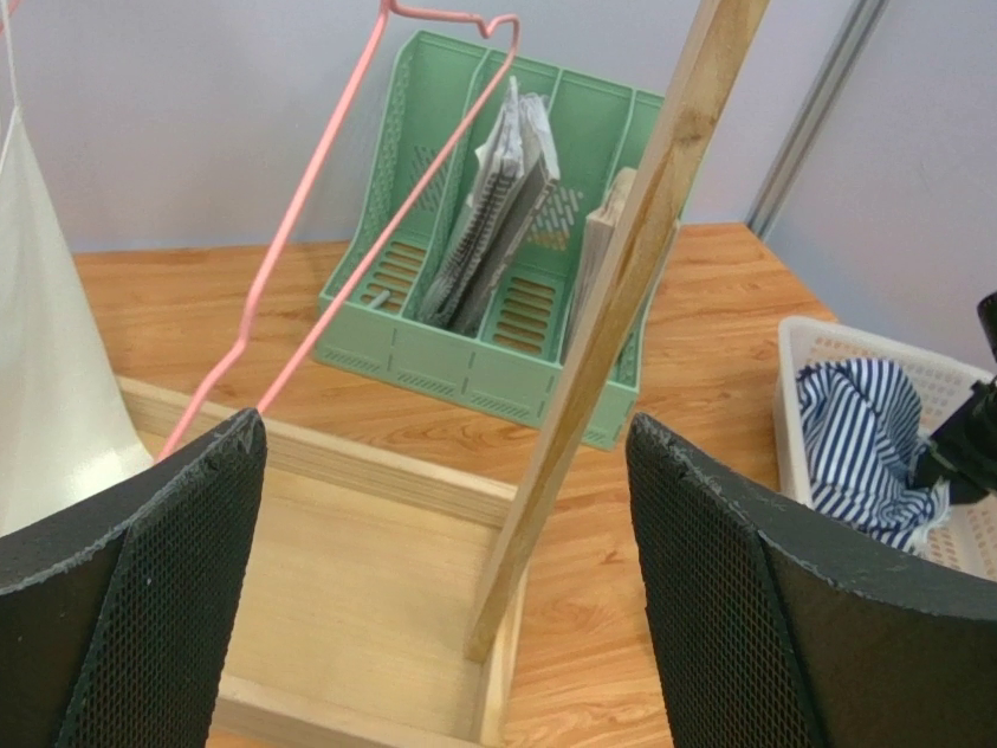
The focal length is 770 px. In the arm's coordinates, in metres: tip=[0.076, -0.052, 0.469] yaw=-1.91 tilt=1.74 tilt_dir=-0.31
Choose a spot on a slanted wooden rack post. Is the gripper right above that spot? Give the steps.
Slanted wooden rack post: pixel (677, 162)
Where the gripper would land: below the image
Offset right in the image ≈ 0.099 m
Offset up in the image ≈ 0.183 m
Image right, in the arm's axes = (cos(yaw), sin(yaw)) = (cos(-1.91), sin(-1.91)) = (-0.333, -0.943)
Image up, in the arm's axes = (-sin(yaw), cos(yaw)) = (0.943, -0.333)
Move = offset right × image right + offset up × image up = 0.099 × (-0.333, -0.943) + 0.183 × (0.943, -0.333) = (0.140, -0.154) m
New position = tip + move = (0.076, -0.052) + (0.140, -0.154) = (0.216, -0.206) m
Length of the move = √(0.140² + (-0.154)²) = 0.208 m
Lined up (within 0.02 m)? 0.208 ≥ 0.02, so no
